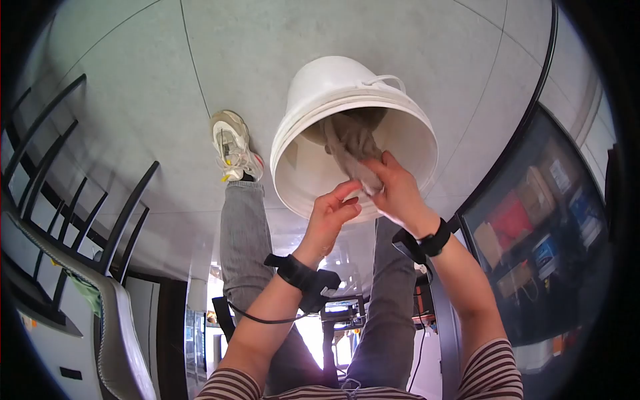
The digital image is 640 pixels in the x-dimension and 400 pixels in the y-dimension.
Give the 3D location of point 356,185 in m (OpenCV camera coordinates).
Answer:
(0.071, -0.016, 0.300)

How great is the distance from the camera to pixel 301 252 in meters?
0.285

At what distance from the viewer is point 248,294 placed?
335mm

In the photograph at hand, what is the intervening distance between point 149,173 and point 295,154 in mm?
504

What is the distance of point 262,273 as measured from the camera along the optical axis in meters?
0.373

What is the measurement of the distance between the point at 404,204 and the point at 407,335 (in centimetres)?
32.4

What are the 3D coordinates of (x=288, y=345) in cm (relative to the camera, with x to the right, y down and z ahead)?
(-3.9, 28.7, 31.6)

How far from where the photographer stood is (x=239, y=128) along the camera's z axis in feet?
1.526

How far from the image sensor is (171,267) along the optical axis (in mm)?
1885

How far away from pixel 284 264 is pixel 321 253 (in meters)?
0.057

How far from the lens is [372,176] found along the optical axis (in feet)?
0.937

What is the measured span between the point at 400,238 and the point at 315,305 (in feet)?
0.566

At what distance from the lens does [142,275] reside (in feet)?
5.510

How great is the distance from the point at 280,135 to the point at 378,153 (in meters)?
0.161

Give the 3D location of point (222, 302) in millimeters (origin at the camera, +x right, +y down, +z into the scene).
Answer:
(-166, 204, 331)

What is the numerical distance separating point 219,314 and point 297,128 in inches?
14.03

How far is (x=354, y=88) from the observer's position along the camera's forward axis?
0.210 m

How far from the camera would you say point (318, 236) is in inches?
10.65
